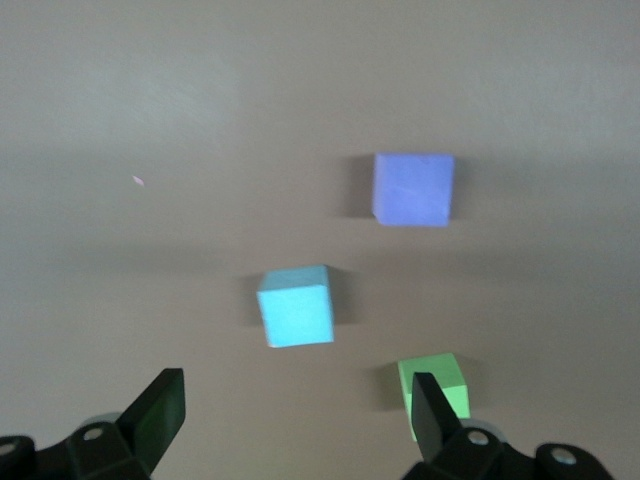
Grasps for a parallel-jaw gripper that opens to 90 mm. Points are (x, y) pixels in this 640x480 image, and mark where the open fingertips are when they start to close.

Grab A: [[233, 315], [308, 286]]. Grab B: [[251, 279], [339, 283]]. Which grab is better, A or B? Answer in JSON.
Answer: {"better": "B", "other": "finger_hits_object"}

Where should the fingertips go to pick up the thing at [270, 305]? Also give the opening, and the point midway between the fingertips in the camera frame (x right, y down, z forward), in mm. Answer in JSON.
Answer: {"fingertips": [[258, 308], [340, 298]], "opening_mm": 84, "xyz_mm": [-24, 60, 395]}

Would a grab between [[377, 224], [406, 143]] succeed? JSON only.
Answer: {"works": true}

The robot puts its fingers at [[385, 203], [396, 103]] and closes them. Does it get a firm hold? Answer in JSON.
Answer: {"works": false, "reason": "finger_hits_object"}

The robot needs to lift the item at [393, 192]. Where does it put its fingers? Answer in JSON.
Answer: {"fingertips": [[410, 229], [413, 141]]}

